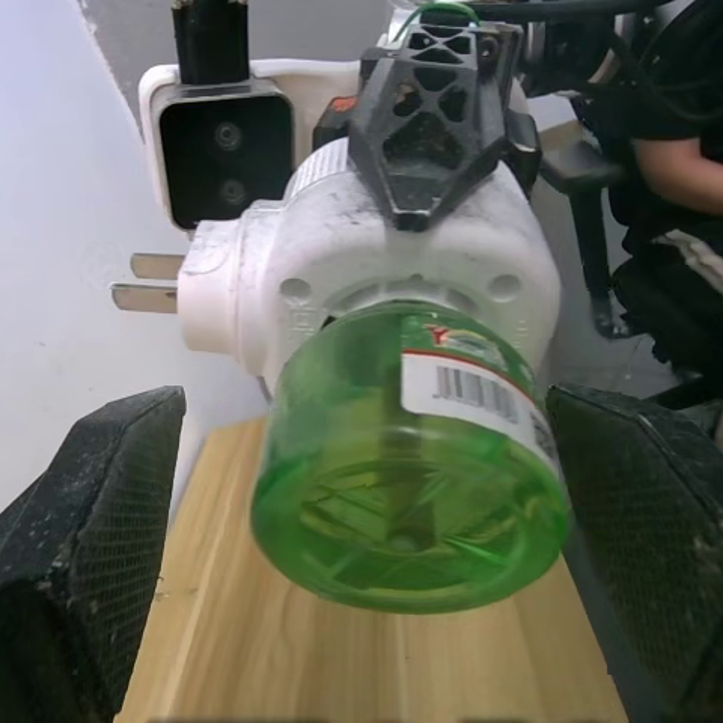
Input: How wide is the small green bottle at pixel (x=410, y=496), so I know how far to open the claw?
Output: 4.1 centimetres or so.
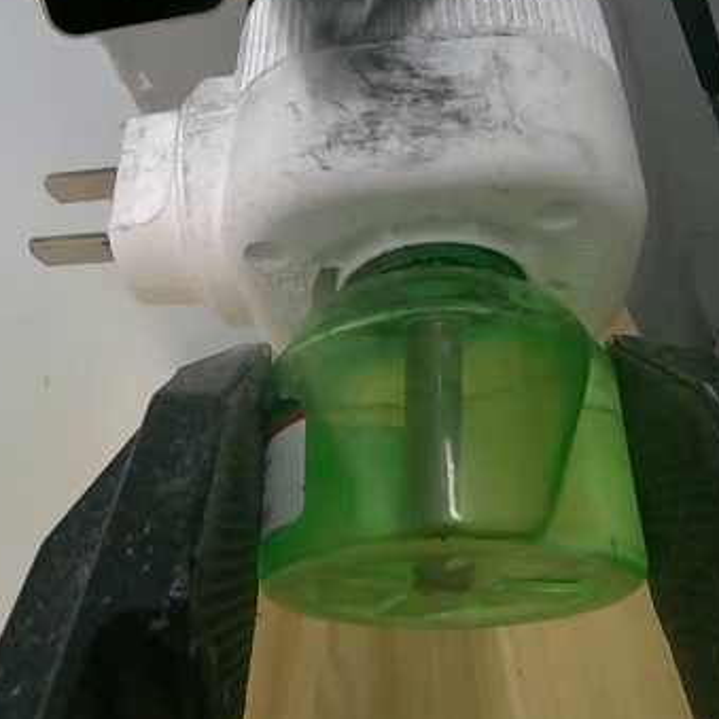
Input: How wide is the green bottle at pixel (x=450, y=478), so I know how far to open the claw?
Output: 3.5 centimetres or so.
